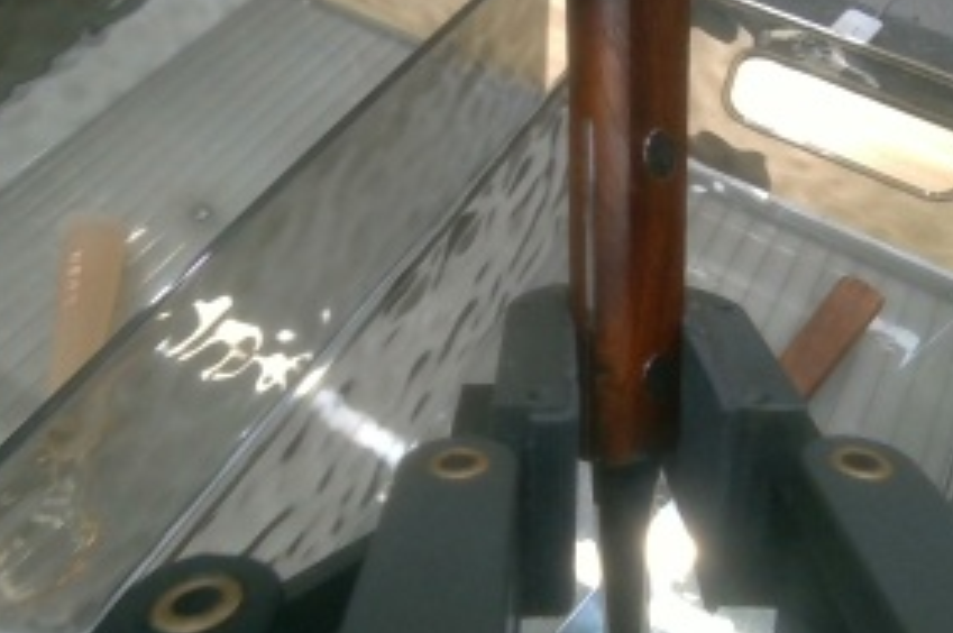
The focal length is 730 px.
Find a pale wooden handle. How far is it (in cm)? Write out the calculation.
Pixel: (92, 254)
Endpoints: (60, 302), (117, 307)
Size in the image = sqrt((117 - 60)^2 + (307 - 302)^2) = 57 px
Real size: about 1.8 cm
Depth = focal length * real size / size in the image = 730 * 1.8 / 57 = 23.1 cm
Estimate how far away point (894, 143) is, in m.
0.238
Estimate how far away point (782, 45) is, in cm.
23.1
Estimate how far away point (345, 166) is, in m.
0.204
